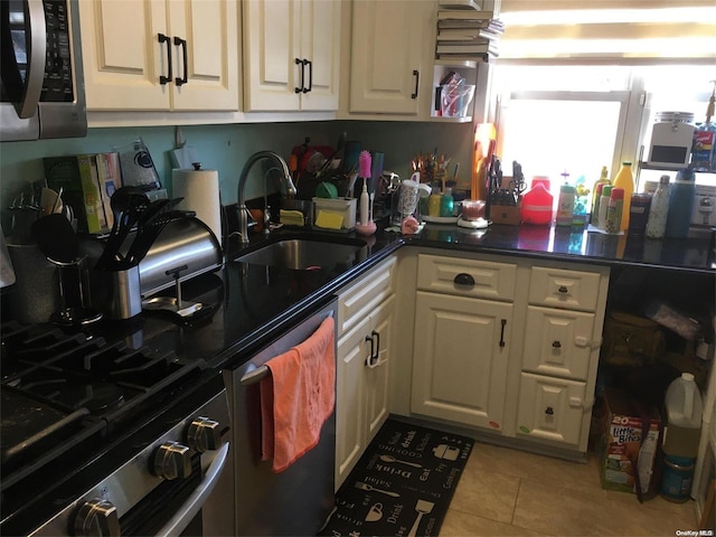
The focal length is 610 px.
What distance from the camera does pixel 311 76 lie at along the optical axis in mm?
2355

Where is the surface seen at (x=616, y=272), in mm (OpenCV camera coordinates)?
(1153, 17, 2713)

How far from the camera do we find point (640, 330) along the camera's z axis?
2.49m

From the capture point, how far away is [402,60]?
8.69ft

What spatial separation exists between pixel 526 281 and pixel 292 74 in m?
1.18

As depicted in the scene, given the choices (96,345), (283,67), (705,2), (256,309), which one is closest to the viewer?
(96,345)

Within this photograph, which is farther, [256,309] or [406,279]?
[406,279]

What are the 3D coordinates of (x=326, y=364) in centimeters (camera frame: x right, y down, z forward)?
(-9, 27, 174)

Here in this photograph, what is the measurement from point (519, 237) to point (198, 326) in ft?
5.08

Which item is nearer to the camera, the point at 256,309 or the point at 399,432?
the point at 256,309

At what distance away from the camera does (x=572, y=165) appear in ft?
9.57

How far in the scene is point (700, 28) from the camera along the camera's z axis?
2553 mm

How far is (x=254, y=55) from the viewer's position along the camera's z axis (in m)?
1.95

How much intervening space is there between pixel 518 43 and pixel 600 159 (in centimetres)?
67

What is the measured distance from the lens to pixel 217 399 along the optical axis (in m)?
1.26

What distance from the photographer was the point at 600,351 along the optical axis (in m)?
2.47

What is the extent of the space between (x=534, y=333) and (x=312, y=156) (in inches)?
49.0

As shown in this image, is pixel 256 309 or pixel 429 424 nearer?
pixel 256 309

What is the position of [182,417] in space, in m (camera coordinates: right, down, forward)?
(-0.33, 0.28, 1.15)

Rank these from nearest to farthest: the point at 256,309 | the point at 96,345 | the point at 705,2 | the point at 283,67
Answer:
the point at 96,345 < the point at 256,309 < the point at 283,67 < the point at 705,2

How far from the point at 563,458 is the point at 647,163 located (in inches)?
52.9

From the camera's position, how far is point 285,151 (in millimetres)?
2840

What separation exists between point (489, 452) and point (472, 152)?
1418mm
